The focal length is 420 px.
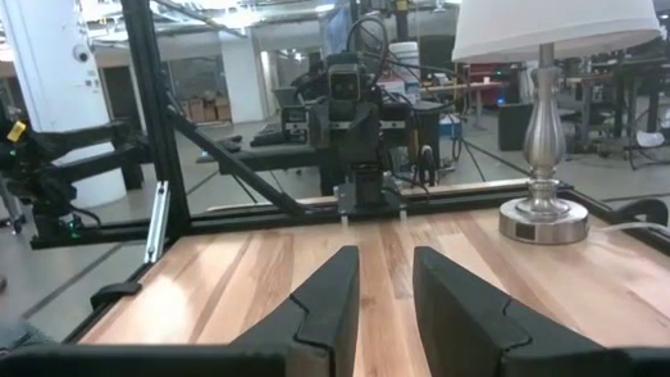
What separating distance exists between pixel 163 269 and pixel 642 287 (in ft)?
2.095

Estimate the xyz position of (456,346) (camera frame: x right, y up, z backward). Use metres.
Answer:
(0.022, -0.029, -0.075)

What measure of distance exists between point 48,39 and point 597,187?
4737 millimetres

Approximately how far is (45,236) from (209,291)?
0.425 meters

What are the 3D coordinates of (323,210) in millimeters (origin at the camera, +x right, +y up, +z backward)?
(-20, -42, -777)

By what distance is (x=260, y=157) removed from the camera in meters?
1.260

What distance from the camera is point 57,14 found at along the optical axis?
3531mm

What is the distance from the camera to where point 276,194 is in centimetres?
77.7

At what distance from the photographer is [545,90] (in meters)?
0.576

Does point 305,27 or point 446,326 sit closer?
point 446,326

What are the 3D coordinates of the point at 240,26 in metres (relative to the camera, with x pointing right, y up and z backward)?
(-1.040, 1.788, -4.632)

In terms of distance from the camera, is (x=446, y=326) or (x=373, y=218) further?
(x=373, y=218)

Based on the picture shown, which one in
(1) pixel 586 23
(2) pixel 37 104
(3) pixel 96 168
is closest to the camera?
(1) pixel 586 23

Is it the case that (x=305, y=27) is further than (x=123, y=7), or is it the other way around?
(x=305, y=27)

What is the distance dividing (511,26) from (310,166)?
853 millimetres

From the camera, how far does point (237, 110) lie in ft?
16.009

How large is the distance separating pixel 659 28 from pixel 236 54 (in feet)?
15.317

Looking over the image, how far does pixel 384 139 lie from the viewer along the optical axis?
613 mm

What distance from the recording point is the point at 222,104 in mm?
4801

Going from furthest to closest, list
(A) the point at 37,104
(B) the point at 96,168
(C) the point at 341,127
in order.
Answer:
(A) the point at 37,104, (B) the point at 96,168, (C) the point at 341,127

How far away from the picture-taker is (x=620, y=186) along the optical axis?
3363 millimetres

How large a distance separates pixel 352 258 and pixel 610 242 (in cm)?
61.5

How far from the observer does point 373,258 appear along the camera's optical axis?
60.9cm
